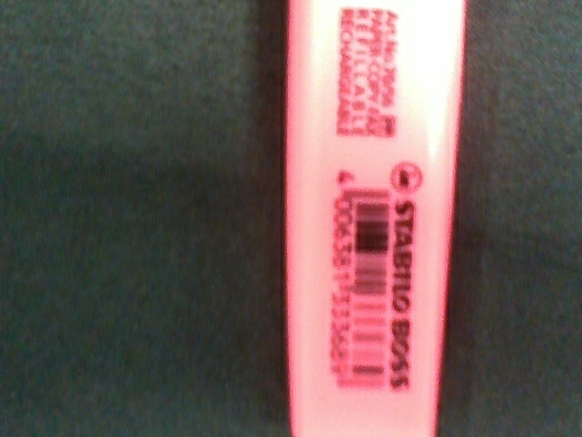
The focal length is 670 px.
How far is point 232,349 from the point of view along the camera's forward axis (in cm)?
11.3

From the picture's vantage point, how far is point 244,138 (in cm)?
11.4

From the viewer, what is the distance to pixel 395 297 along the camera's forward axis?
0.101 m

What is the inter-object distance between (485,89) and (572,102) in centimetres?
1.4

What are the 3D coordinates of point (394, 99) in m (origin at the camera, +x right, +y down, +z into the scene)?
(0.015, -0.017, 0.100)

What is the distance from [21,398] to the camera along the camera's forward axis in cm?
11.3

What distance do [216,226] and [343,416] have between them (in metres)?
0.037

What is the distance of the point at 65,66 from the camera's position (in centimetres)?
11.4

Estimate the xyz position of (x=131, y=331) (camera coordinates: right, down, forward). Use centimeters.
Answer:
(-2.7, 1.9, 11.3)

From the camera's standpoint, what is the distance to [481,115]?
0.374 feet

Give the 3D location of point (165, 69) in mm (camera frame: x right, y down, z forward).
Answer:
(-21, -25, 114)

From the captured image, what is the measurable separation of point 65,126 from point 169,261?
0.094 ft

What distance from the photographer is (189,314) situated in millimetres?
113

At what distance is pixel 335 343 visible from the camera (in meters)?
0.101

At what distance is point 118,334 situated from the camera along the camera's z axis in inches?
4.46

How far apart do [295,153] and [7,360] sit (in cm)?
6.0

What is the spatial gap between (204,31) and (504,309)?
0.224 ft

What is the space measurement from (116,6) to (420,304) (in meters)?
0.070
